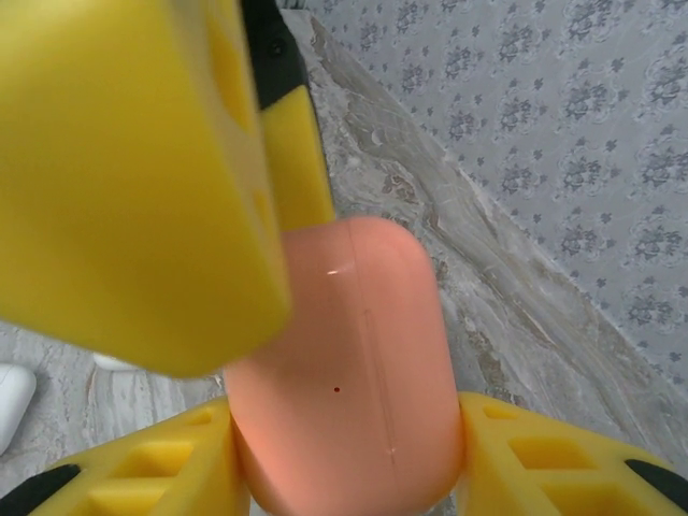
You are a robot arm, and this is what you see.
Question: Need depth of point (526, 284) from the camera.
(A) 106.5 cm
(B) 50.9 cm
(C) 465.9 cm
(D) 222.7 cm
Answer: B

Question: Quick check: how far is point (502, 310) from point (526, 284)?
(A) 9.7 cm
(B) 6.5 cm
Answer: B

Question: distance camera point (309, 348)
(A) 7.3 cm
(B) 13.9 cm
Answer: A

